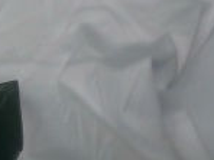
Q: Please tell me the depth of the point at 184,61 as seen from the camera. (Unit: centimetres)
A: It's roughly 22.7 centimetres from the lens.
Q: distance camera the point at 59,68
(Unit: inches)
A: I'd say 9.0 inches.
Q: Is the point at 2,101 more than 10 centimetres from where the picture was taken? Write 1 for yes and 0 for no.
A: 0
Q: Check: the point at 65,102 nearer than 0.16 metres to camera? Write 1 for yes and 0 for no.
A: 0
